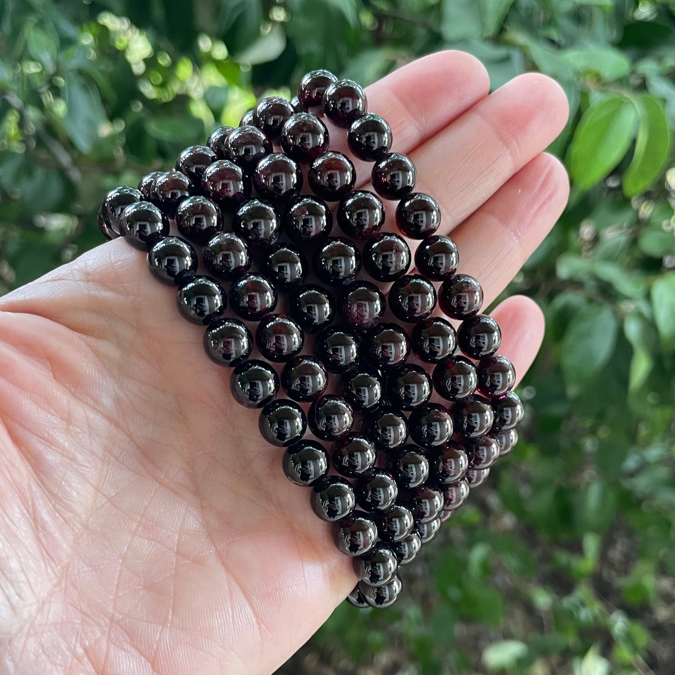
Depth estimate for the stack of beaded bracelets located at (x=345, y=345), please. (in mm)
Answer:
173 millimetres
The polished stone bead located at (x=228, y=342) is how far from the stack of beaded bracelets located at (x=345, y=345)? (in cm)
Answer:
2.1 centimetres
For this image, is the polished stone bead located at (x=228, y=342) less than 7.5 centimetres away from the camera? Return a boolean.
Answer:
false
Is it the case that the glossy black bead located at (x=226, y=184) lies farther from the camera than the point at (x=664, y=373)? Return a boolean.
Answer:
false
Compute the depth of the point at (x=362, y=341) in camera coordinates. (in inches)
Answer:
7.0 inches
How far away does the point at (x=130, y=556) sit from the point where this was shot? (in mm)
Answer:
166 millimetres
